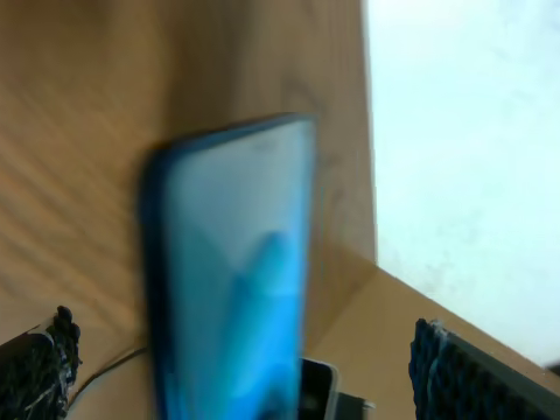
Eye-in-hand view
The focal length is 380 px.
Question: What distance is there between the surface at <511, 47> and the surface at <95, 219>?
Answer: Looks like 0.32 m.

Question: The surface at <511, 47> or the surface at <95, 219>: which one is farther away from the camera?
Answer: The surface at <511, 47>, by depth.

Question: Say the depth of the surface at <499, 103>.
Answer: The camera is 0.34 m from the surface at <499, 103>.

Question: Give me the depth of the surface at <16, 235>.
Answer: Estimated at 0.19 m.

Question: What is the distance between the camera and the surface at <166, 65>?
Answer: Approximately 0.21 m.

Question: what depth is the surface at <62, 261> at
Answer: Somewhere near 0.23 m.

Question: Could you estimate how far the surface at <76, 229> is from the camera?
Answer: It's 0.22 m away.

